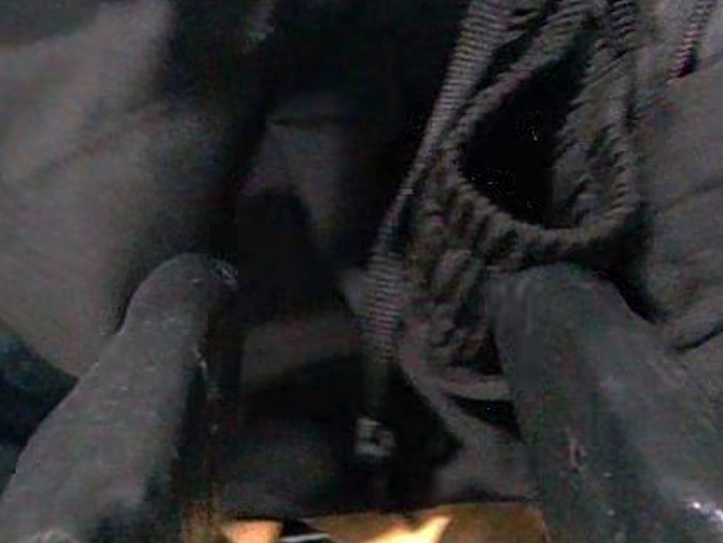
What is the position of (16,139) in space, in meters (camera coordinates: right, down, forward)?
(-0.056, -0.021, 0.110)

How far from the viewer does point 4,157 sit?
0.111 metres

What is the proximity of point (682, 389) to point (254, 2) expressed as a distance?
0.092m

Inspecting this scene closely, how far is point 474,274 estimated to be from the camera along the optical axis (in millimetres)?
109

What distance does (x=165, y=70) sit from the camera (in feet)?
0.366

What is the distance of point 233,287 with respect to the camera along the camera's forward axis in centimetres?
9.2

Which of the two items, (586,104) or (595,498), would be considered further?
(586,104)

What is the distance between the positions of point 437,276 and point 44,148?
67 millimetres

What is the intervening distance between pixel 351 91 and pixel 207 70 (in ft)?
0.117

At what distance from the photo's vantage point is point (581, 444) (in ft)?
0.235

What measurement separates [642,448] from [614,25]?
0.085 metres

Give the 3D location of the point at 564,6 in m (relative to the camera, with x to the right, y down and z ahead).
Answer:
(0.035, -0.046, 0.123)

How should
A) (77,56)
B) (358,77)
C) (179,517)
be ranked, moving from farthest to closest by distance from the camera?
1. (358,77)
2. (77,56)
3. (179,517)

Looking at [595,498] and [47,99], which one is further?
[47,99]

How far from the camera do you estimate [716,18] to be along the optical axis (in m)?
0.115

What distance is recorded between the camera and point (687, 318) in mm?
115

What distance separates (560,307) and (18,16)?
93 millimetres

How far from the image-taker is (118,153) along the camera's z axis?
110mm

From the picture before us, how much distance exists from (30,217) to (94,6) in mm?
35

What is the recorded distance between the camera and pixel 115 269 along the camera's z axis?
111 millimetres

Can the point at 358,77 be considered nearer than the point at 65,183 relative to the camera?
No

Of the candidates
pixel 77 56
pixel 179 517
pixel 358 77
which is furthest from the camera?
pixel 358 77

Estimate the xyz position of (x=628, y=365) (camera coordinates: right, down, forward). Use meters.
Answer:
(0.026, 0.009, 0.071)
